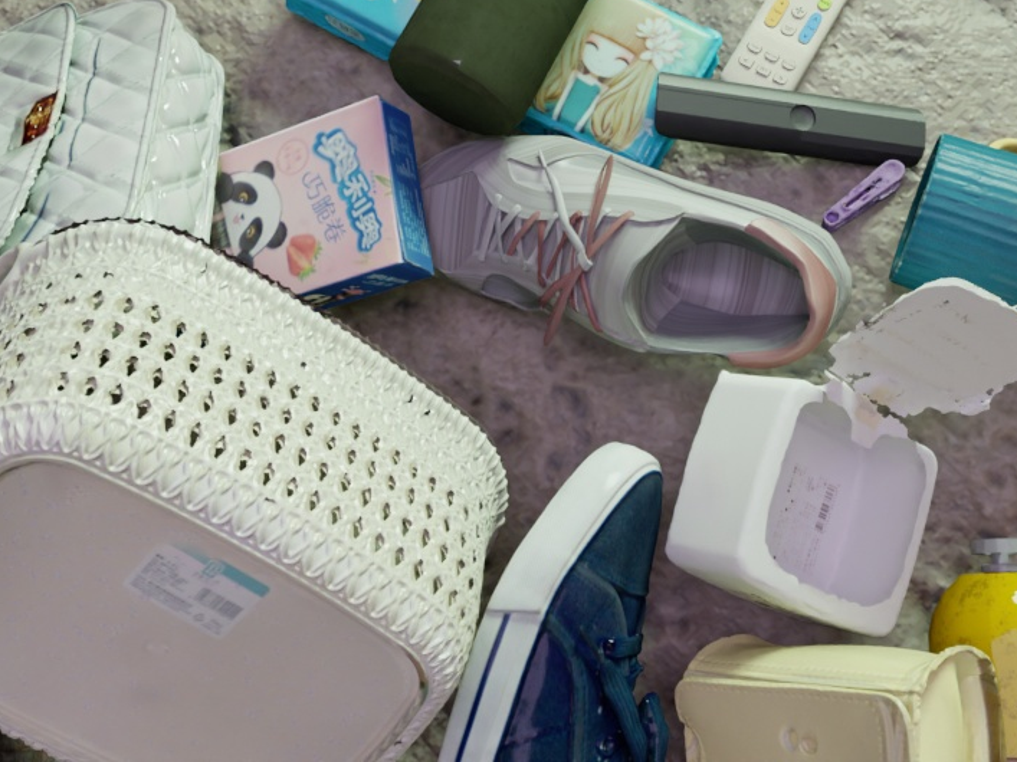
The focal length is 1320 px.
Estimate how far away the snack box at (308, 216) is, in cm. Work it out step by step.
Opposite edges: (212, 214), (425, 212)
True size ≈ 10.6 cm
Size in pixels = √((425 − 212)² + (214 − 212)²) = 213 px
Distance from the camera = focal length × true size / size in pixels = 1320 × 10.6 / 213 = 65.7 cm
